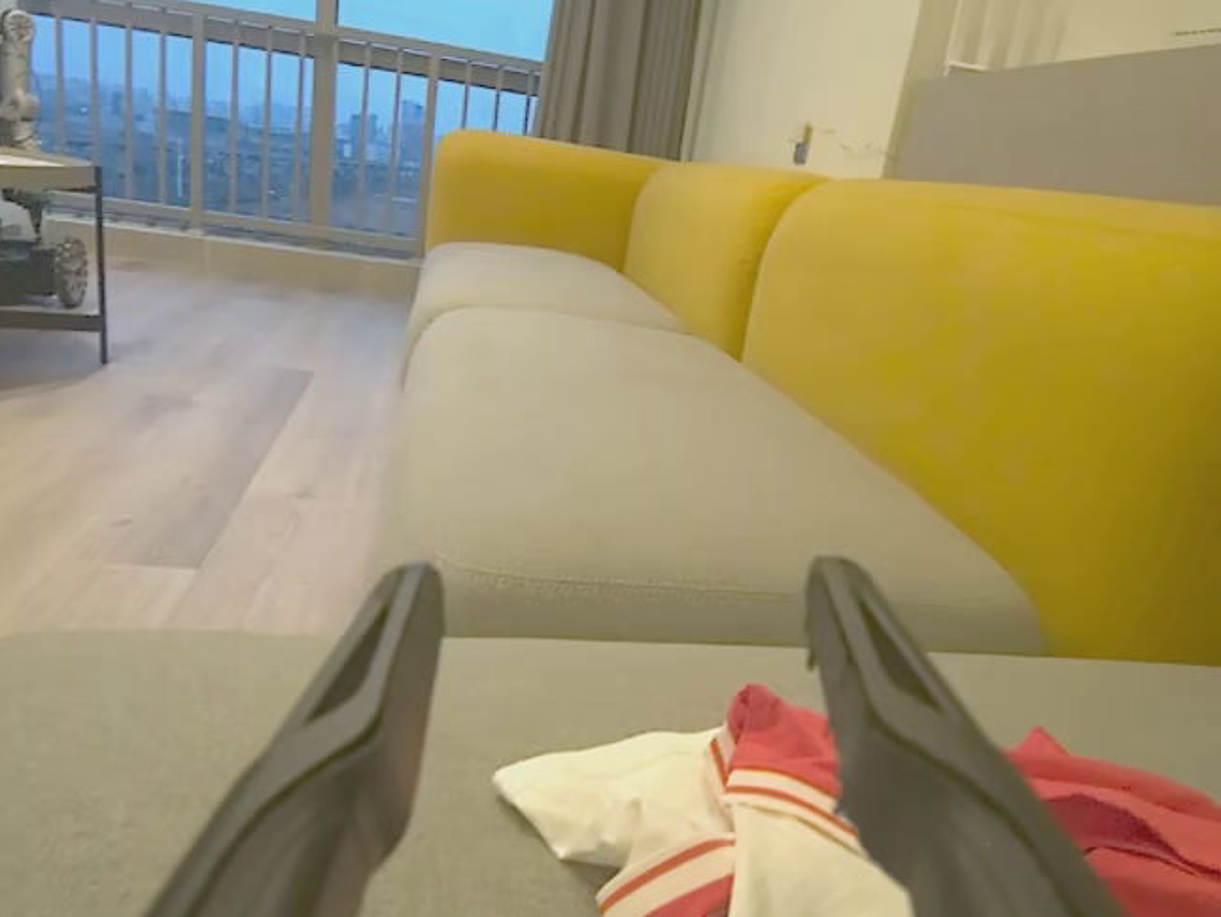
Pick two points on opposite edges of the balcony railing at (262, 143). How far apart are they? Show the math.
Actual span ≈ 84.9 cm
Edges: (249, 232), (283, 17)
Span in the image = sqrt((283 - 249)^2 + (232 - 17)^2) = 218 px
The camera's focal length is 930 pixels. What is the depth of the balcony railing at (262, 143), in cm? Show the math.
Depth = focal length * actual span / span in the image = 930 * 84.9 / 218 = 362.2 cm
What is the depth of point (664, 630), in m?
0.707
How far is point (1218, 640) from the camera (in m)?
0.772
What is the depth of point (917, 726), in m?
0.080
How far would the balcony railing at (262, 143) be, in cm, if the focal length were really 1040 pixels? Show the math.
Depth = focal length * actual span / span in the image = 1040 * 84.9 / 218 = 405.0 cm
